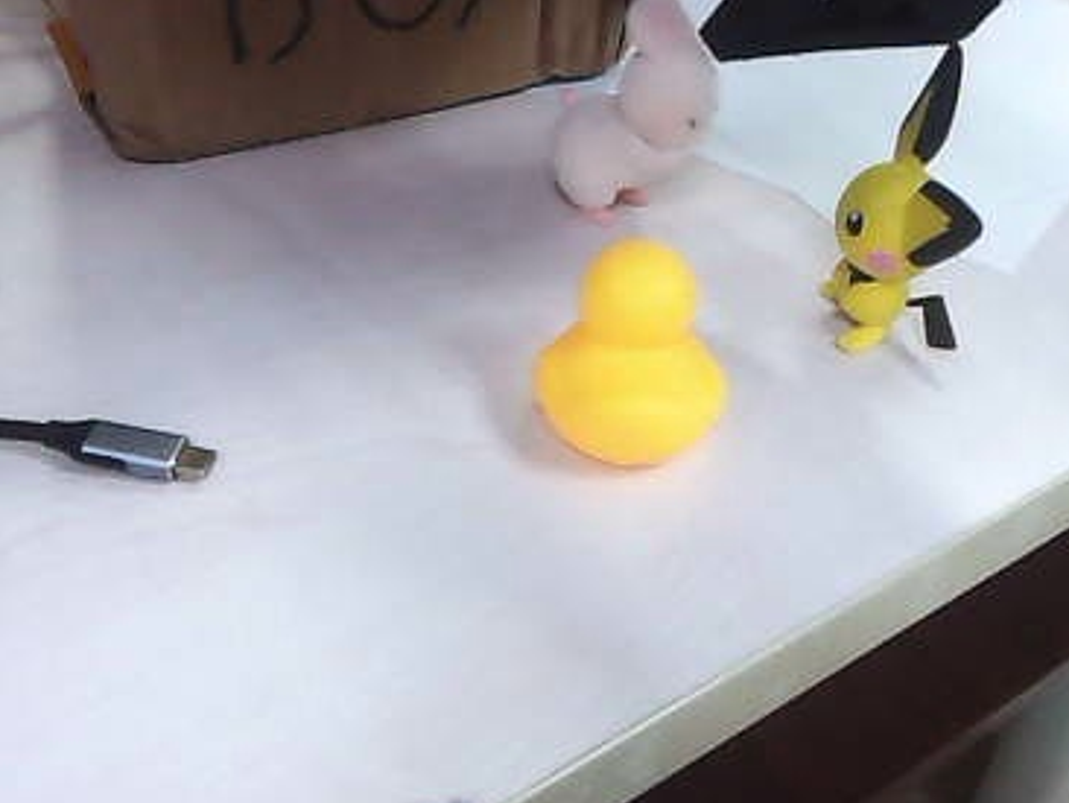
Q1. teleop here, will the duck seen at (629, 386) fit between the pads at 60 millimetres open?
A1. Yes

Q2. Distance of the duck seen at (629, 386) from the lens in millimetres?
A2. 296 millimetres

